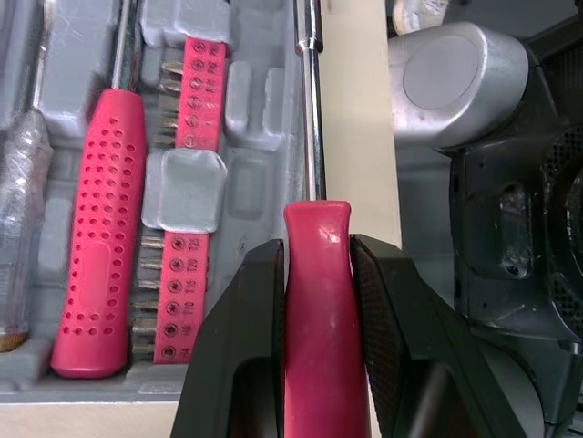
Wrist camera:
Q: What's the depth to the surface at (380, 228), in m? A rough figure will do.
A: Estimated at 0.17 m.
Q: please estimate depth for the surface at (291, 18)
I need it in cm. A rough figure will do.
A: 16 cm from the camera.
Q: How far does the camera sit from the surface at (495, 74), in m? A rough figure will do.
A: 0.26 m from the camera.
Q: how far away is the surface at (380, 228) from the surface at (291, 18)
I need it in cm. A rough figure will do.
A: Approximately 10 cm.
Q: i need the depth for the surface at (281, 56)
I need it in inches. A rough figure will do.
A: It's roughly 6 in from the lens.
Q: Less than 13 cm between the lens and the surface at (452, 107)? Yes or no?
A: no
